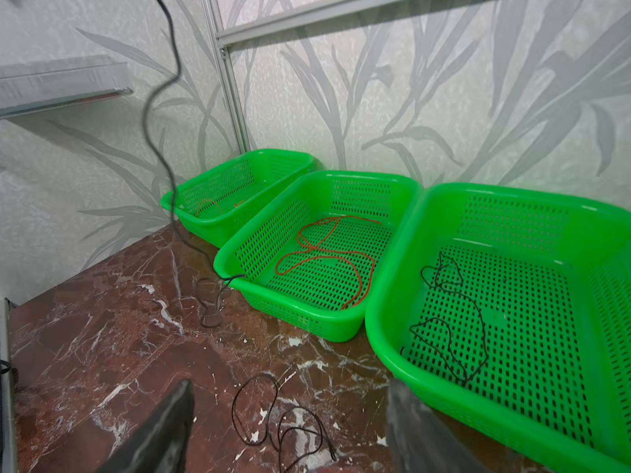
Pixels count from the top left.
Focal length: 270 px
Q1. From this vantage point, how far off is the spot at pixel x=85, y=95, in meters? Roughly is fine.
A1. ~0.49 meters

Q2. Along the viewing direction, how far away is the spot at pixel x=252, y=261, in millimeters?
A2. ~482 millimeters

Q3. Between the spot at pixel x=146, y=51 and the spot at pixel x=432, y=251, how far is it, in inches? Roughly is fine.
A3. ~32 inches

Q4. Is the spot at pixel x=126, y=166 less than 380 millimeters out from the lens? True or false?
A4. False

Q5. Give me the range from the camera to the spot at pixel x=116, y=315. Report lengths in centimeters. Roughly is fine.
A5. ~47 centimeters

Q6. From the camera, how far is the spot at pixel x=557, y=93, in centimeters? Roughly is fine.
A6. ~42 centimeters

